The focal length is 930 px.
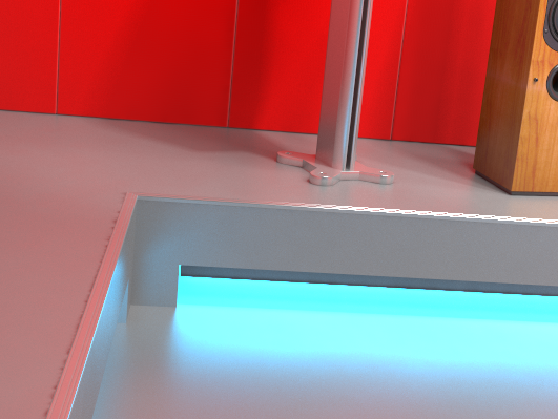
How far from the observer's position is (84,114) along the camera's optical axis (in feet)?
9.07

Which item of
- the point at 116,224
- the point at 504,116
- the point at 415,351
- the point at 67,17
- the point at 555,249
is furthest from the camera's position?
the point at 67,17

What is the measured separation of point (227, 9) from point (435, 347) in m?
1.22

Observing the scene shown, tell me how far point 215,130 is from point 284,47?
0.32 metres

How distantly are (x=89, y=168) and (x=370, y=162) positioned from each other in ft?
2.51

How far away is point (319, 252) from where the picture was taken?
2094 mm

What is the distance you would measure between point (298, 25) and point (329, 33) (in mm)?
413

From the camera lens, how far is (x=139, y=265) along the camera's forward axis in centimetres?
208

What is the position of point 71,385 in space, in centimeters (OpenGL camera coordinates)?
(-26, -22, -120)

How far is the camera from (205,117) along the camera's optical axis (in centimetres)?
279

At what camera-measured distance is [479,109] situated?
2.83 m

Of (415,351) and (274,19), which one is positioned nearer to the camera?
(415,351)

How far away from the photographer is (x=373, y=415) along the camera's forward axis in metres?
1.71

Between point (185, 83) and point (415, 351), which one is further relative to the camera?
point (185, 83)

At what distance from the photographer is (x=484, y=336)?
6.86 feet

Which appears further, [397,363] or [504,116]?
[504,116]

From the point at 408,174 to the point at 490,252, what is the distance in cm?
40

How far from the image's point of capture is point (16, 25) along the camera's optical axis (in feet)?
8.79

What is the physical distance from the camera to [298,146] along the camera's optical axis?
2647mm

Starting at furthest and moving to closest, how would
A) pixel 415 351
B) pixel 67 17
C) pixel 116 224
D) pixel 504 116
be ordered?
pixel 67 17 > pixel 504 116 > pixel 415 351 > pixel 116 224

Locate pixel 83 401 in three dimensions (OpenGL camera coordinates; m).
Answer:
(-0.26, -0.26, -1.29)

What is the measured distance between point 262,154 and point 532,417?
107 cm

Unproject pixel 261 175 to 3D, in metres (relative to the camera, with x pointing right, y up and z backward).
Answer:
(-0.04, 0.08, -2.29)
